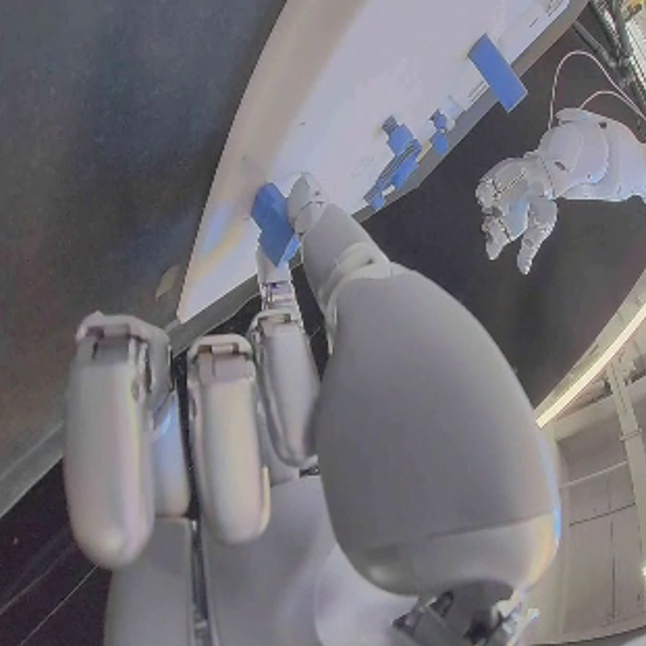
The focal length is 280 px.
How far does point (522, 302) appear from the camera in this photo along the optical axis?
37.64 inches

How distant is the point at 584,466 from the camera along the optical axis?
1848 millimetres

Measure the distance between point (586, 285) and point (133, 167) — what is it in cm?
144.4

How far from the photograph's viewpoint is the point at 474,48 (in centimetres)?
10.6

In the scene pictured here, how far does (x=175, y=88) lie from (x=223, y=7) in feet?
0.064

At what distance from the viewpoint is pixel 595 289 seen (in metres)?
0.865

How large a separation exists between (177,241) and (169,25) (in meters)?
0.078

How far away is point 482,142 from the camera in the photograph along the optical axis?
0.679 meters

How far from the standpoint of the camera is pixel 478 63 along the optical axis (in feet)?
0.357

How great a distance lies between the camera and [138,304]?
118 millimetres

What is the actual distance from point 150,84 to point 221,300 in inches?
7.52

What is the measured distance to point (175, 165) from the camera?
75 millimetres

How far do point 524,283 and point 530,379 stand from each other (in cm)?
38.0

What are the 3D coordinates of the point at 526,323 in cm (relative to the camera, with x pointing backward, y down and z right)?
(-97.8, 0.8, 85.1)

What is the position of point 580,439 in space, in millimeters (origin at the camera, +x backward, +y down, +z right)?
(-1911, 957, 2480)

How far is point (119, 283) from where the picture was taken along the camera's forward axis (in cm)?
9.5

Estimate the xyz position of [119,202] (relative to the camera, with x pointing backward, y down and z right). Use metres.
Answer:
(-0.066, -0.027, -0.060)

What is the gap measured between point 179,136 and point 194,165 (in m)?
0.015
